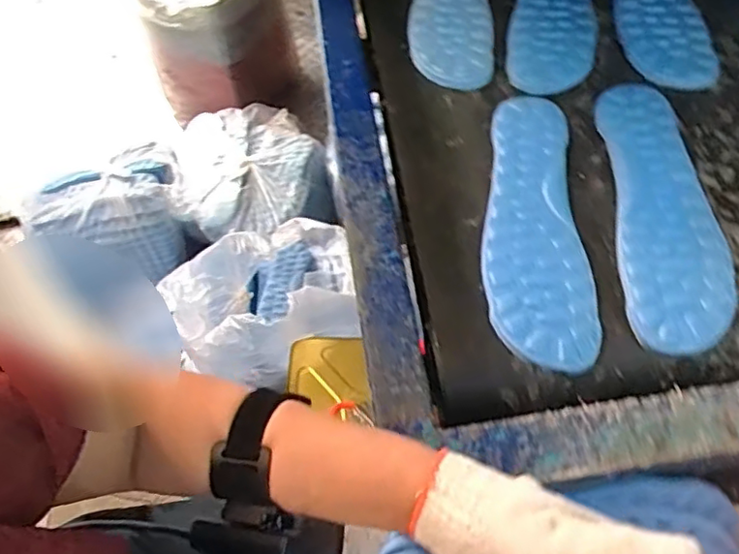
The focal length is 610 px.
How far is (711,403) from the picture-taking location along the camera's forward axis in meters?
0.413

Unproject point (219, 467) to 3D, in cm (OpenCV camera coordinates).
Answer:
(-8.7, 11.0, 35.3)

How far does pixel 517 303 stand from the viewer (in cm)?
45.2

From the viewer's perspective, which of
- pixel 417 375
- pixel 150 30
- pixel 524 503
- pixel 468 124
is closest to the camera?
pixel 524 503

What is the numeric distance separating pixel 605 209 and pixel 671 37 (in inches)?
8.31

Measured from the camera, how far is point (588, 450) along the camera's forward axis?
40.2cm

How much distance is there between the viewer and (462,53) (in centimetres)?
57.9

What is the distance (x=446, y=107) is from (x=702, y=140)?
8.78 inches

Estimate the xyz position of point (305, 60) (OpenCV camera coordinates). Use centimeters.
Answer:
(-16.2, -55.0, 154.9)

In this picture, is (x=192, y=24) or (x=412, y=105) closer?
(x=412, y=105)

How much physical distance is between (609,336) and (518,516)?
0.205 m

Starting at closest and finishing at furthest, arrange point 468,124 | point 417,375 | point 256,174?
point 417,375 < point 468,124 < point 256,174

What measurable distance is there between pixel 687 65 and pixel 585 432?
366 mm

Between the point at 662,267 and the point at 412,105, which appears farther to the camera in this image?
the point at 412,105

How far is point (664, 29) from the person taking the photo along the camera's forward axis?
22.87 inches

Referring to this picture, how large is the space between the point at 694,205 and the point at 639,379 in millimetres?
149

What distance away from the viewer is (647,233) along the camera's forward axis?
0.475m

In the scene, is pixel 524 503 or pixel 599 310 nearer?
pixel 524 503

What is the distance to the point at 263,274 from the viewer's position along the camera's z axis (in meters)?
1.001

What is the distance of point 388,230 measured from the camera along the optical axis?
1.623ft

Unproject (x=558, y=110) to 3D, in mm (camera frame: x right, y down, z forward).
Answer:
(171, -150, 551)

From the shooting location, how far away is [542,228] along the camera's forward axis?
483 mm

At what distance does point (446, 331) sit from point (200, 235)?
76.4 cm
